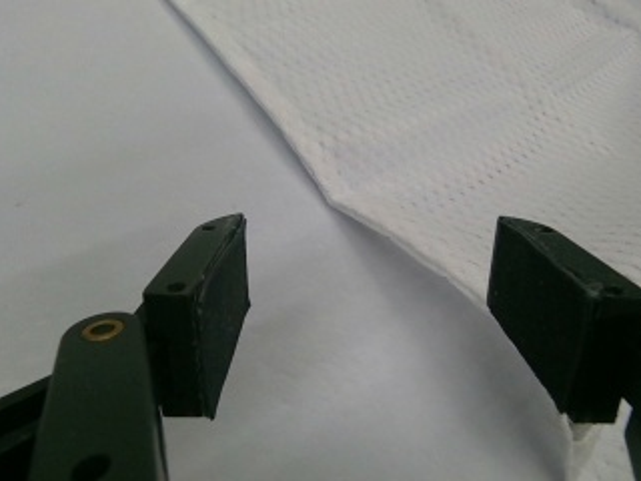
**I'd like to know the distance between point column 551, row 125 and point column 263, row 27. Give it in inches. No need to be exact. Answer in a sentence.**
It's about 6 inches.

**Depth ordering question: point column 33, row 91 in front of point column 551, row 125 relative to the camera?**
Yes.

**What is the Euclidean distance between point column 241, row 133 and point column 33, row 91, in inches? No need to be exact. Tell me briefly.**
About 3 inches, straight-line.

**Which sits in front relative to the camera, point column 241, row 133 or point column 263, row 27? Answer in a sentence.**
That would be point column 241, row 133.

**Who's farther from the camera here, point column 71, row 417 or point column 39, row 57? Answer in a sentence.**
It would be point column 39, row 57.

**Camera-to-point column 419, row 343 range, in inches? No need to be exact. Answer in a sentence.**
Its depth is about 6 inches.

